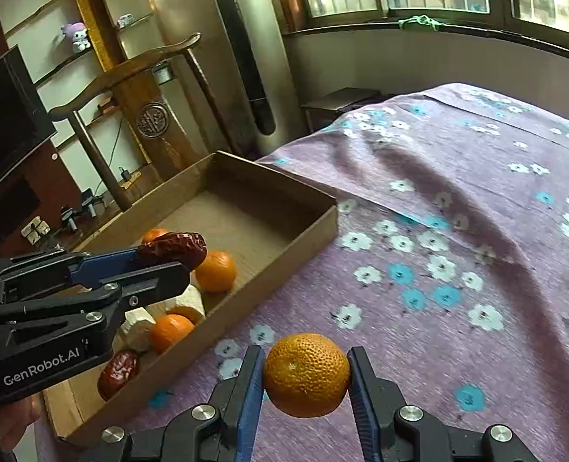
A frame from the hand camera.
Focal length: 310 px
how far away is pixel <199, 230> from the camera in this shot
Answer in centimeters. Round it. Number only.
33
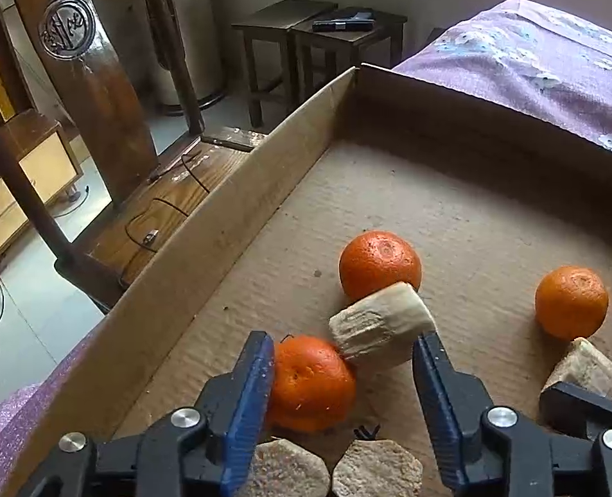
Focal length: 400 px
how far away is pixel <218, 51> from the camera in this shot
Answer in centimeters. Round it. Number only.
172
